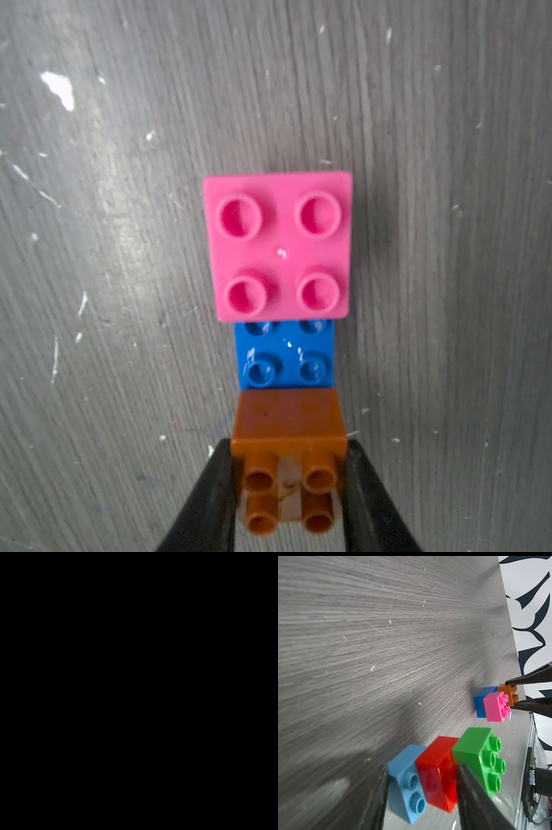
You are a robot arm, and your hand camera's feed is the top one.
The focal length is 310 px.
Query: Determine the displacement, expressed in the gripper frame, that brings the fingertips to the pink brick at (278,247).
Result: 0.6 centimeters left / 6.2 centimeters up / 0.2 centimeters forward.
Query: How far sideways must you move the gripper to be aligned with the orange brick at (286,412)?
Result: 0.5 centimeters left.
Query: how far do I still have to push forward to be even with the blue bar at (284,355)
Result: About 1.0 centimeters.
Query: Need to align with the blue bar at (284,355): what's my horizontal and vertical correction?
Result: 0.6 centimeters left / 2.7 centimeters up.
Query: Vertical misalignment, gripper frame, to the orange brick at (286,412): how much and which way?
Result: 1.7 centimeters up.
